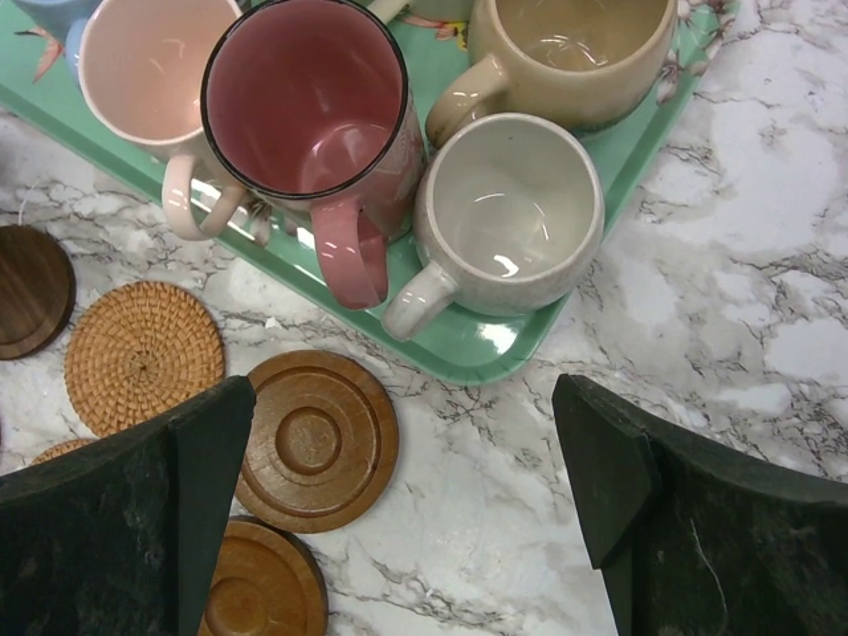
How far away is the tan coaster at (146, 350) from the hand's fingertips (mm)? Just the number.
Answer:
251
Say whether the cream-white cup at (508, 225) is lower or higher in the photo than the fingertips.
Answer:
higher
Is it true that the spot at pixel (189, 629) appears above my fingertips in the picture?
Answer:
no
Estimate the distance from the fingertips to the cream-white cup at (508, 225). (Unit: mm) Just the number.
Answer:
188
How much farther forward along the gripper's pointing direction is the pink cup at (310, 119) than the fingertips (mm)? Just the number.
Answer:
189
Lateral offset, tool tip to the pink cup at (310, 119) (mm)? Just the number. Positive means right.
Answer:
-54
